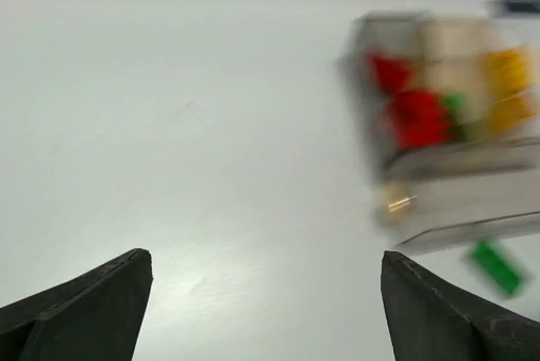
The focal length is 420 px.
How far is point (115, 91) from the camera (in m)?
0.408
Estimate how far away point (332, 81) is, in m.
0.481
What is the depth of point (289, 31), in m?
0.490
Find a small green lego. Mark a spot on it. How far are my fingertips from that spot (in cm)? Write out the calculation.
Where the fingertips would meet: pixel (263, 260), depth ≈ 14.9 cm
Small green lego: pixel (486, 257), depth ≈ 44.3 cm
Forward = object depth - fingertip depth = 44.3 - 14.9 = 29.4 cm
Right of the fingertips ≈ 22.7 cm
Down from the fingertips ≈ 3.0 cm
Distance = sqrt(forward^2 + right^2 + down^2) = sqrt(29.4^2 + 22.7^2 + 3.0^2) = 37.3 cm
